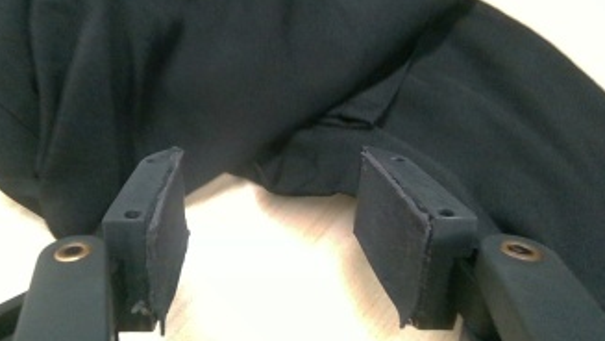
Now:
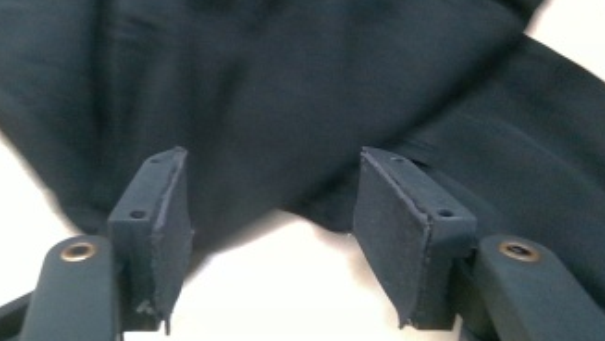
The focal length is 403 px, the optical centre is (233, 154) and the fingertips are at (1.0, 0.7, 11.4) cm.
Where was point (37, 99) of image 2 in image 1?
out of view
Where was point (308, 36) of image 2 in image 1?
out of view
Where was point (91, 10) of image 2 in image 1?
out of view
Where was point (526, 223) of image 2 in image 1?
[475, 180]
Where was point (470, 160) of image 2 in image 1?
[414, 119]
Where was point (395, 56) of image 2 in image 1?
[337, 17]
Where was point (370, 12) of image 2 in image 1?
out of view
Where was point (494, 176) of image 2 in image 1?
[437, 134]
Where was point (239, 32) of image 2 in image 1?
out of view
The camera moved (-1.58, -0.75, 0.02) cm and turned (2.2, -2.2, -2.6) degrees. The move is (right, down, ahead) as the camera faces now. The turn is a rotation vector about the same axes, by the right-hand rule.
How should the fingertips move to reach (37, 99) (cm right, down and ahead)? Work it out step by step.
Same point in image 1: out of view, so can't triangulate
Depth by eye ~ 12.9 cm
Right of the camera = (x - centre x) * depth / focal length = (37 - 233) * 12.9 / 403 = -6.3 cm
Down from the camera = (y - centre y) * depth / focal length = (99 - 154) * 12.9 / 403 = -1.8 cm
Offset = (right, down, depth) - fingertips = (-6.3, -1.8, 12.9) - (1.0, 0.7, 11.4) = (-7.3, -2.5, 1.5) cm
Between the fingers? no
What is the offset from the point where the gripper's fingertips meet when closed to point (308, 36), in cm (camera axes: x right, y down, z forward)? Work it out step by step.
Same point in image 1: out of view, so can't triangulate
Depth by eye ~ 16.3 cm
Right of the camera = (x - centre x) * depth / focal length = (308 - 233) * 16.3 / 403 = 3.0 cm
Down from the camera = (y - centre y) * depth / focal length = (36 - 154) * 16.3 / 403 = -4.8 cm
Offset = (right, down, depth) - fingertips = (3.0, -4.8, 16.3) - (1.0, 0.7, 11.4) = (2.0, -5.5, 4.9) cm
Between the fingers? no
